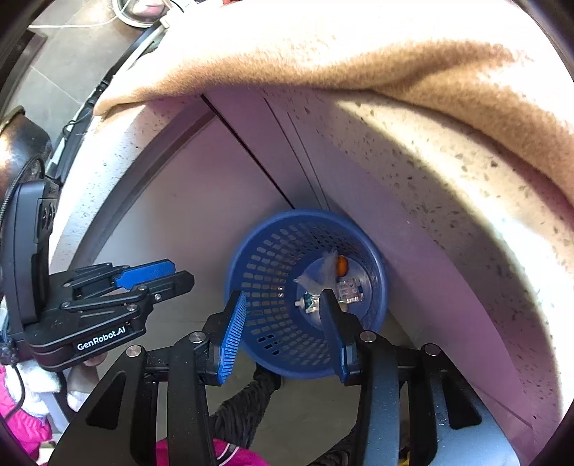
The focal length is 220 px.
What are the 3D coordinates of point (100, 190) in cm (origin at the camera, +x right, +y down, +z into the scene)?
(-17.6, -4.6, 15.5)

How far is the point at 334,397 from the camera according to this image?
692 millimetres

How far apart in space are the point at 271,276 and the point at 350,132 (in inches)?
15.97

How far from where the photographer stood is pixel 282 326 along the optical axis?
42.9 cm

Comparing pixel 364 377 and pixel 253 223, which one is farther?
pixel 253 223

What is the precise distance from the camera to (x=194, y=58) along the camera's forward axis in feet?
0.26

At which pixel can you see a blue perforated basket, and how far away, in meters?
(265, 272), 0.434 meters

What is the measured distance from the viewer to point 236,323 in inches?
3.77

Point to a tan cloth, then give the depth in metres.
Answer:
(323, 60), 0.052 metres

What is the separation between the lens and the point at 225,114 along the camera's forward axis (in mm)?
201

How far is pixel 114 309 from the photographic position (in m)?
0.10

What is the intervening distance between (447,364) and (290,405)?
94.8 centimetres

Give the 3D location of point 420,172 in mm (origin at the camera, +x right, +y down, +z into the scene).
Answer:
(38, -18, 50)

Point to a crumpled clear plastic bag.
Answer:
(329,273)

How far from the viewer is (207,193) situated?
10.86 inches

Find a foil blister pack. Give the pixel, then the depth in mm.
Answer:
(349,290), 497 mm

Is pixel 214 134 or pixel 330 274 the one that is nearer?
pixel 214 134

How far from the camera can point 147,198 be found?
8.68 inches

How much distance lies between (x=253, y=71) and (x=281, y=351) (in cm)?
37.9

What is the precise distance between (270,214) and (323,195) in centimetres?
10.4

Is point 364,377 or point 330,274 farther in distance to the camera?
point 330,274
